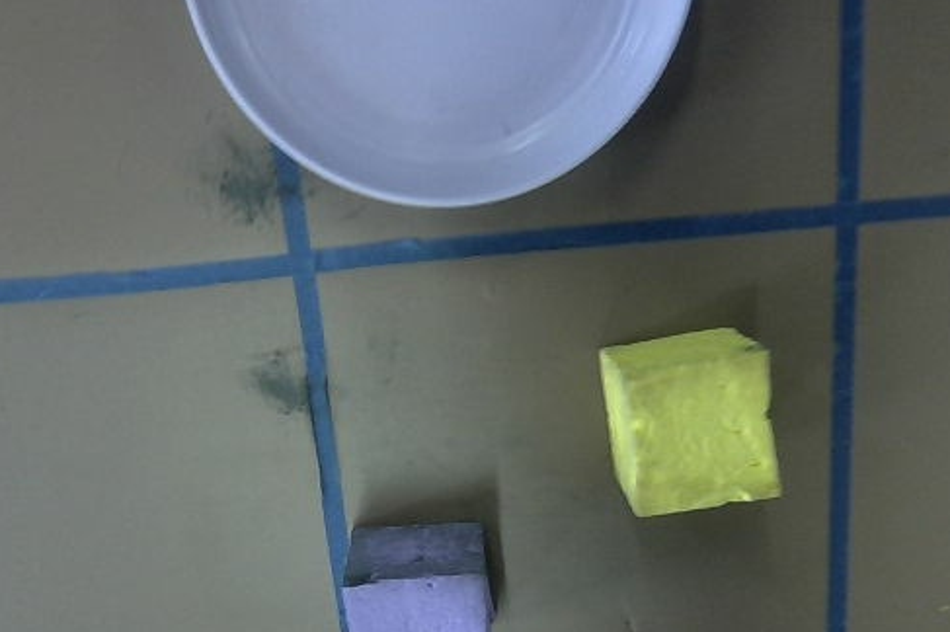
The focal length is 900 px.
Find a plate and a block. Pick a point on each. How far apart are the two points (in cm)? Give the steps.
Plate: pixel (424, 79), depth ≈ 37.6 cm
Block: pixel (689, 393), depth ≈ 35.6 cm
Difference in the image plane ≈ 16.8 cm
Depth difference = 37.6 - 35.6 = 2.0 cm
Straight-line distance = √(difference in the image plane² + depth difference²) = √(16.8² + 2.0²) = 16.9 cm
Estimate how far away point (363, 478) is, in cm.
42.6
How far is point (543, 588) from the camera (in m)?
0.443
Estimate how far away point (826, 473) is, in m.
0.428
